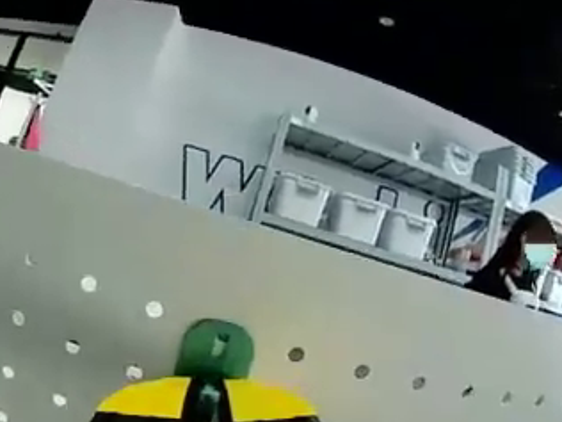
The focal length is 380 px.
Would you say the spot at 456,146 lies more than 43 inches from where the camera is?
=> Yep.
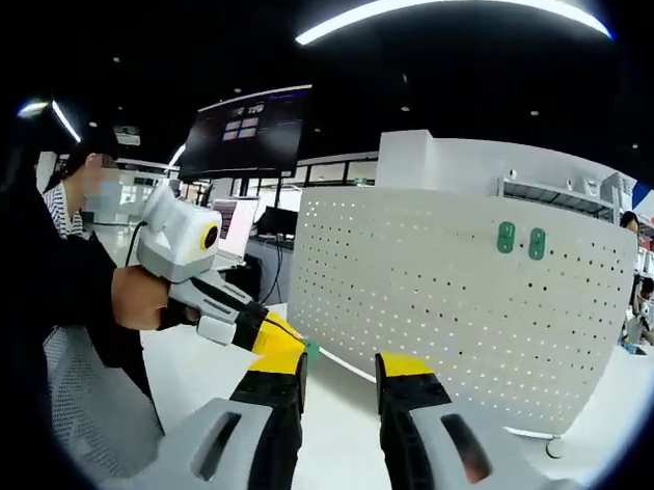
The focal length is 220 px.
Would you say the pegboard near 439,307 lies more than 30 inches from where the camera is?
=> Nope.
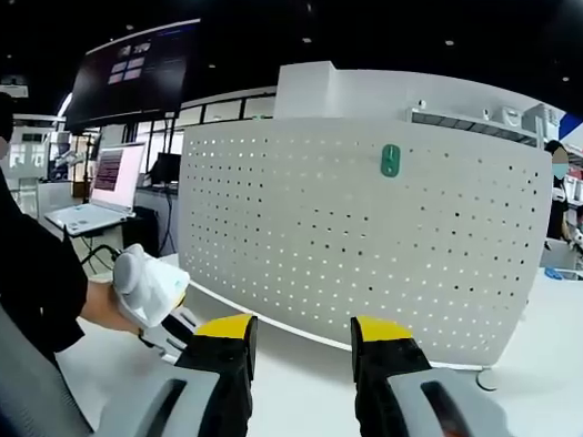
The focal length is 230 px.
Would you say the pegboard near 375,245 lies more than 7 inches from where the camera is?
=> Yep.
